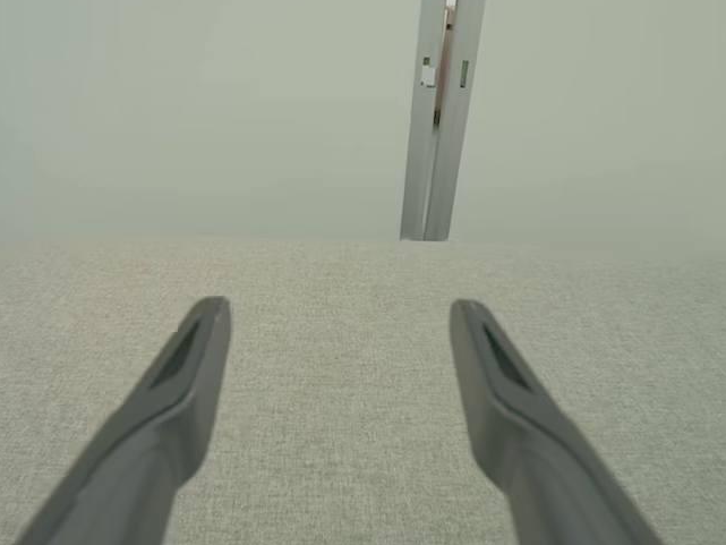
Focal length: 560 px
the surface at (130, 501) depth (from camera) - 6 centimeters.
nearest to cam (the surface at (147, 19)|the surface at (273, 495)) - The surface at (273, 495).
less depth (the surface at (52, 468) vs the surface at (213, 116)) - The surface at (52, 468).
lens-to-surface at (214, 204) distance - 82 centimeters.
the surface at (103, 326) observed depth - 36 centimeters.
